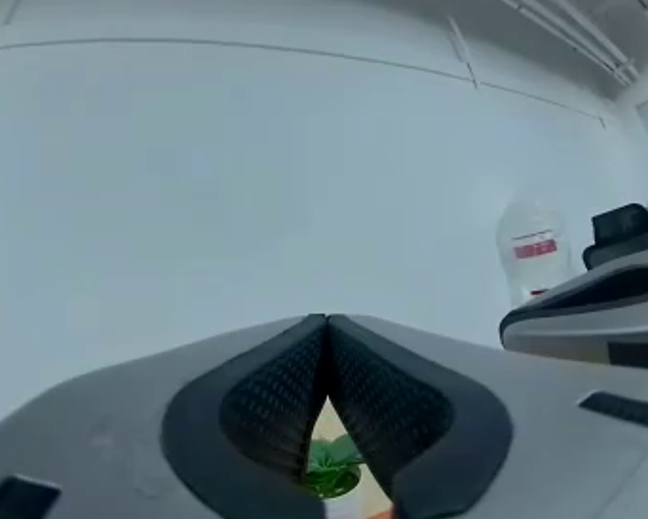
- Any idea how far the spot at pixel 94,57 is from the spot at pixel 240,162?
(A) 71.8 centimeters (B) 43.8 centimeters
- (A) 71.8 centimeters
- I'm trying to figure out if the spot at pixel 576,156 or the spot at pixel 94,57 is closer to the camera. Which?
(A) the spot at pixel 576,156 (B) the spot at pixel 94,57
- (B) the spot at pixel 94,57
- Would the spot at pixel 246,270 be farther from the viewpoint than the spot at pixel 388,23?
(A) Yes (B) No
- (B) No
- Please identify which of the spot at pixel 306,183 and the spot at pixel 525,78 is nearest the camera.
(A) the spot at pixel 525,78 (B) the spot at pixel 306,183
- (B) the spot at pixel 306,183
- Camera distance of the spot at pixel 240,162?
(A) 297.1 centimeters (B) 162.1 centimeters (C) 88.4 centimeters
- (C) 88.4 centimeters
- Tell me how far it is between the spot at pixel 388,23 and the spot at pixel 576,156.
(A) 840.3 centimeters (B) 396.2 centimeters (C) 186.8 centimeters
- (C) 186.8 centimeters
